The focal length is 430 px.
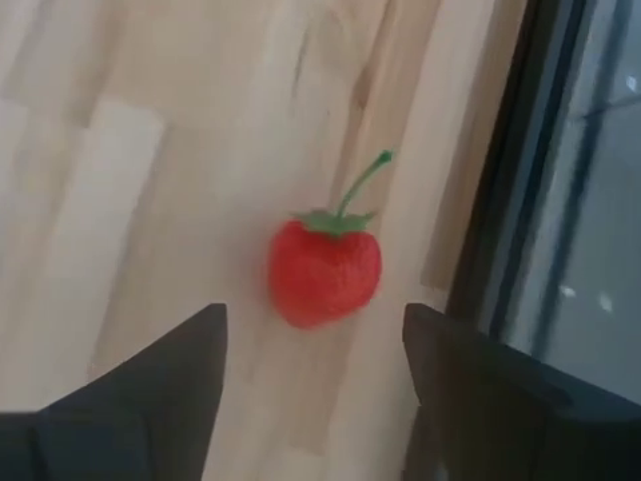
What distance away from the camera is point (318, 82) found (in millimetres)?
169

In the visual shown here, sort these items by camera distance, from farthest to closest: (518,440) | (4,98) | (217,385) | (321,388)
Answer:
(321,388)
(4,98)
(217,385)
(518,440)

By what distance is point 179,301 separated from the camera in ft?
0.490

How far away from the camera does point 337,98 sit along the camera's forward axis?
172mm

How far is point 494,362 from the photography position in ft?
0.249

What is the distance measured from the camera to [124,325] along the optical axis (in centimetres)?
14.2

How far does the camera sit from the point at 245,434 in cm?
16.0

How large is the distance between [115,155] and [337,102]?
86 millimetres

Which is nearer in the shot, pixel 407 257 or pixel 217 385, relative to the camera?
pixel 217 385

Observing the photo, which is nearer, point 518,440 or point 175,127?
point 518,440

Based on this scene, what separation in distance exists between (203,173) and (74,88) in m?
0.050

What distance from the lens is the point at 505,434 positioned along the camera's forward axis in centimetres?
7.1

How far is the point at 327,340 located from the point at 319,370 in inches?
0.49

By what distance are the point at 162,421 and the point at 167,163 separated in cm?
10.7

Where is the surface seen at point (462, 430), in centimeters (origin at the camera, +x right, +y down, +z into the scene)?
(2.6, 3.5, 8.2)

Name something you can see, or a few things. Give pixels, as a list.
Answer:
- green stem (359, 183)

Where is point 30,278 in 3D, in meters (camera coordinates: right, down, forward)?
(-0.094, 0.012, 0.131)

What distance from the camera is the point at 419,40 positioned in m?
0.187
